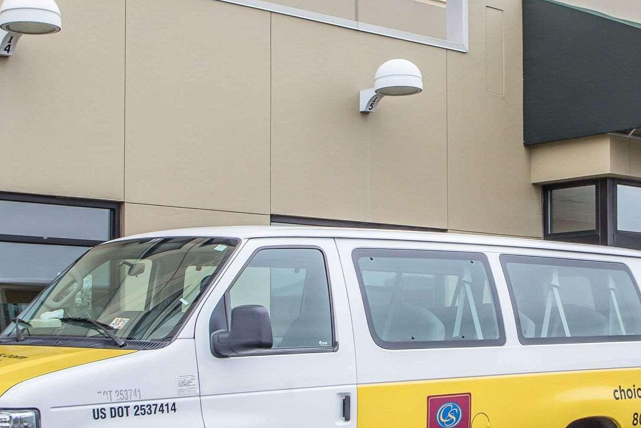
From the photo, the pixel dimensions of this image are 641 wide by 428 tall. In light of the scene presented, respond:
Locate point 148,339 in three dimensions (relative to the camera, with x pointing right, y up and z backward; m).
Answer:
(-0.97, -0.71, -7.11)

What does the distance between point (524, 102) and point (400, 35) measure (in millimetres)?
2218

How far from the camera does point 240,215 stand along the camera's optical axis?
13115mm

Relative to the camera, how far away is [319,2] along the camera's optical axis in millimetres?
14583

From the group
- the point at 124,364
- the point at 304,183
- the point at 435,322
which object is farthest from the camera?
the point at 304,183

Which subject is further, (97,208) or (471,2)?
(471,2)

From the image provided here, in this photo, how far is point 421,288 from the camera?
328 inches

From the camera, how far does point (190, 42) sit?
42.1 feet

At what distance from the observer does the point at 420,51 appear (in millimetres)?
14829

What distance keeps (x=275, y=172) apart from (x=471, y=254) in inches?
197

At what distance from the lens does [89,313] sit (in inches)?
300

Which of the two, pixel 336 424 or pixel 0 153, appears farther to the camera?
pixel 0 153

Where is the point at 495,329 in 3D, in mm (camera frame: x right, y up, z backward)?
(1230, -810, -8617)

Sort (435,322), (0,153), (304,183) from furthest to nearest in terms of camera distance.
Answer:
(304,183) > (0,153) > (435,322)

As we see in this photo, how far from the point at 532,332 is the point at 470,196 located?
6.43m

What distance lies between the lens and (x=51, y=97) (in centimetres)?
1186

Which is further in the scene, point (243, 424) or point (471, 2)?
point (471, 2)

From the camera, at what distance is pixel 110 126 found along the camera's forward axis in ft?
40.1

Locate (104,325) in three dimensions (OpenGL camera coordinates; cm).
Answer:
(-127, -66, -739)

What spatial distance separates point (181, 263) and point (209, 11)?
5847 millimetres

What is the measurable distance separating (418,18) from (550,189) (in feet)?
9.17

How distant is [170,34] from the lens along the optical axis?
500 inches

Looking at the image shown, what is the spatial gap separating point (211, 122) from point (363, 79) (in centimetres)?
215
